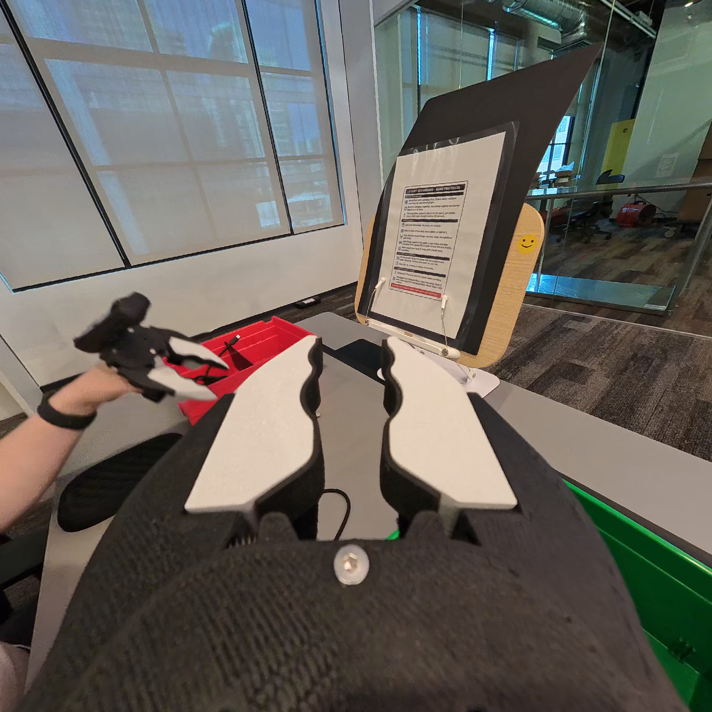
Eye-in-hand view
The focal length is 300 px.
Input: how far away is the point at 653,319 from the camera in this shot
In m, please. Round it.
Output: 2.22 m.
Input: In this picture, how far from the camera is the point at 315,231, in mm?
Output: 3359 mm.
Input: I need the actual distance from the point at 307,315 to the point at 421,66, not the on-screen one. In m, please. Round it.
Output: 3.37 m.
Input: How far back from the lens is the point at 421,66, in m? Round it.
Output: 3.62 m.
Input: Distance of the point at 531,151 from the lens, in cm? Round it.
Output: 39 cm.
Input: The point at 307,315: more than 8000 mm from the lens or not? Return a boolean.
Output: False
